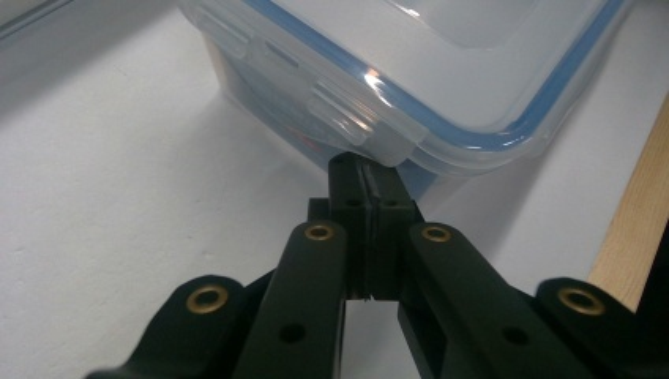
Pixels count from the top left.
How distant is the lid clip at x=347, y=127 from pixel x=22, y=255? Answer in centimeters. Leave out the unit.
12.4
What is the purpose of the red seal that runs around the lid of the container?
The seal is blue, not red.
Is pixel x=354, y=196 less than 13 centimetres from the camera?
yep
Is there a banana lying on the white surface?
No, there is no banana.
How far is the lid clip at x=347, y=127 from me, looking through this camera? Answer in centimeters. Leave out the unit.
8.6
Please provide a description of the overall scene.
A black two-fingered gripper extends from the bottom of the view, with its closed fingertips near the corner of a clear plastic container. The container has a transparent lid and rests on a white surface. A strip of light wood is visible along the right side.
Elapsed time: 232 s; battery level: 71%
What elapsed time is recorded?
The recorded elapsed time is 232 s.
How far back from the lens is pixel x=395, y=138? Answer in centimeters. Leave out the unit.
8.0
